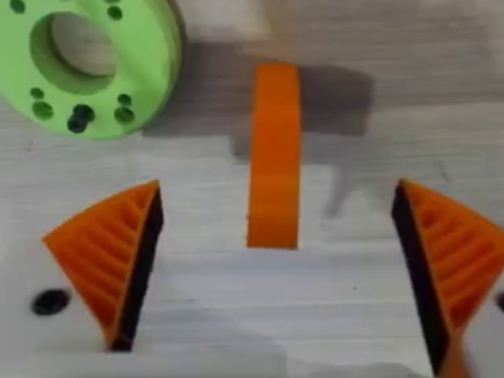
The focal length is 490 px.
**Question:** Please compute the straight-line distance between the spot at pixel (101,8) and the holed disc near (74,38). Tell me briefly.
**Answer:** roughly 1.4 inches

**Question:** Please compute the straight-line distance between the small orange plastic fin near (273,154) and the spot at pixel (34,182). Tell me briefly.
**Answer:** roughly 6.4 inches

**Question:** Please compute the straight-line distance between the spot at pixel (351,159) and the spot at pixel (350,371). Tell me briefly.
**Answer:** roughly 7.5 inches

